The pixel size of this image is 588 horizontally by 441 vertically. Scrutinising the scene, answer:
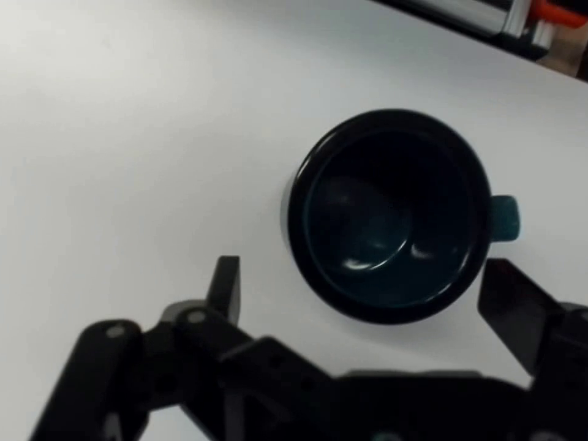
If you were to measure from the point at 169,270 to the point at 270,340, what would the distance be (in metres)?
0.21

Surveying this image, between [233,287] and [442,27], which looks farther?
[442,27]

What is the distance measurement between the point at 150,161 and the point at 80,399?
225 mm

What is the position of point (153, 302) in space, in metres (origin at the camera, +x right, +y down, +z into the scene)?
(-0.093, 0.055, 0.295)

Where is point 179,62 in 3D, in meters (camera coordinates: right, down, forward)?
(-0.075, -0.103, 0.290)

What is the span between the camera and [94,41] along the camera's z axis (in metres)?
0.28

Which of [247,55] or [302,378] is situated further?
[247,55]

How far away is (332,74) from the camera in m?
0.30

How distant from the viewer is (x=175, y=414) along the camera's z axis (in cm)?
29.9

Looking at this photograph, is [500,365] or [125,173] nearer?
[125,173]

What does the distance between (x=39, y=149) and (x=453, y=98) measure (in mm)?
277

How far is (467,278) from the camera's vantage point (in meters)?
0.22

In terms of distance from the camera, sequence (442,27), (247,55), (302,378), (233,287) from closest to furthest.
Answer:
(302,378)
(233,287)
(247,55)
(442,27)

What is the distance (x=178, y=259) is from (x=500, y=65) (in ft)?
0.84

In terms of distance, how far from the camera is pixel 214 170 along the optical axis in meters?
0.30

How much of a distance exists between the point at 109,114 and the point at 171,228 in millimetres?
84

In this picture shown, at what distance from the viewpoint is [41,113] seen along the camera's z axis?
28.1cm

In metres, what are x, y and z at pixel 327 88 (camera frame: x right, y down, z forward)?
(0.023, -0.088, 0.303)

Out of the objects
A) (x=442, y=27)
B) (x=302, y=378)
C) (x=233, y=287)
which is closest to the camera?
(x=302, y=378)

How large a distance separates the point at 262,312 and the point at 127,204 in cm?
11.5

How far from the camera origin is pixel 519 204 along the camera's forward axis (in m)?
0.32

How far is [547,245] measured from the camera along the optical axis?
325mm

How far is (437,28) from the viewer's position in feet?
1.02
